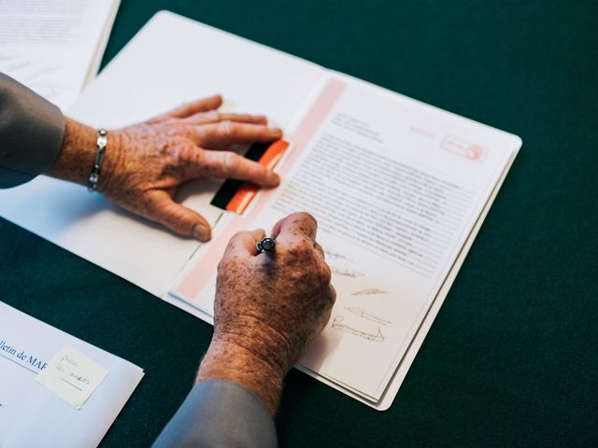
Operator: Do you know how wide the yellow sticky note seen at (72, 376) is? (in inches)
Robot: 1.9 in
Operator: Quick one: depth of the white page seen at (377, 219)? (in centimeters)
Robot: 80.5 cm
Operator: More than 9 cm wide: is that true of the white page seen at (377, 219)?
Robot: Yes
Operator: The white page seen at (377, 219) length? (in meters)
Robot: 0.289 m
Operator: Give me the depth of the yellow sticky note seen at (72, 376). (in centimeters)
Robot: 73.3 cm
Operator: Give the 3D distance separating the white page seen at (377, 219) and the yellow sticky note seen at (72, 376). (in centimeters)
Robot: 32.6 cm
